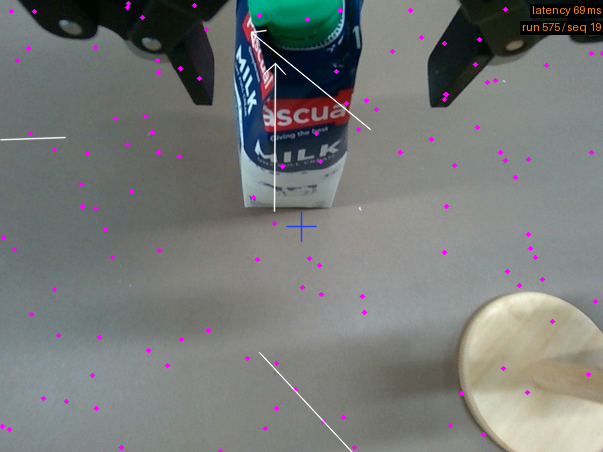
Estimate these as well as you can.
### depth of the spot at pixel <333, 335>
~287 millimeters

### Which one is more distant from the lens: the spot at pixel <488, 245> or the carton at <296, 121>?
the spot at pixel <488, 245>

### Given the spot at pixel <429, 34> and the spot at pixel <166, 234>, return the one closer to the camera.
the spot at pixel <166, 234>

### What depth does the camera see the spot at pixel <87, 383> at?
~268 millimeters

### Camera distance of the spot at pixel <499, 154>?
~340 millimeters

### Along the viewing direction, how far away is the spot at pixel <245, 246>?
~304 millimeters

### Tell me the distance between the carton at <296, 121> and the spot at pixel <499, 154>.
~262 millimeters

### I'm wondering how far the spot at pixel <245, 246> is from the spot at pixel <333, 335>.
~101 millimeters

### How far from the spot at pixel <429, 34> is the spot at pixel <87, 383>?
~443 millimeters

